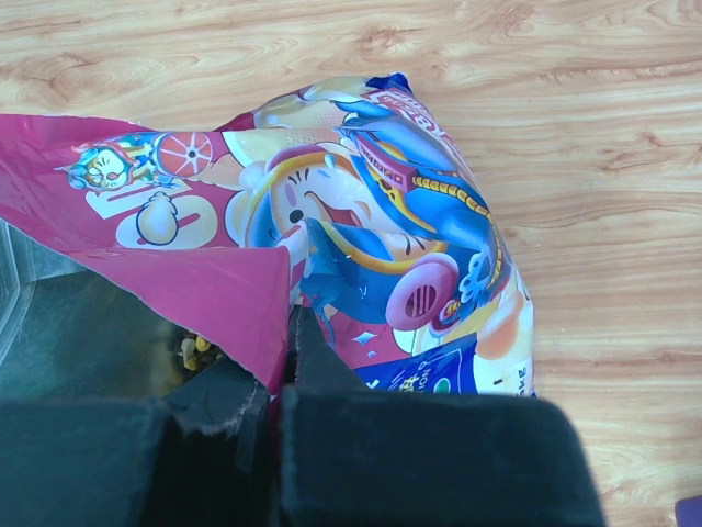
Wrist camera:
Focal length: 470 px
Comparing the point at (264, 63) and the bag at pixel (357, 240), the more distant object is the point at (264, 63).
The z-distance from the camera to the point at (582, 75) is 17 in.
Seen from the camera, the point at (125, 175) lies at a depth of 6 in.
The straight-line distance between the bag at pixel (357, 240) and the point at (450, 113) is 12 in.
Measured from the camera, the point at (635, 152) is 17 in away.
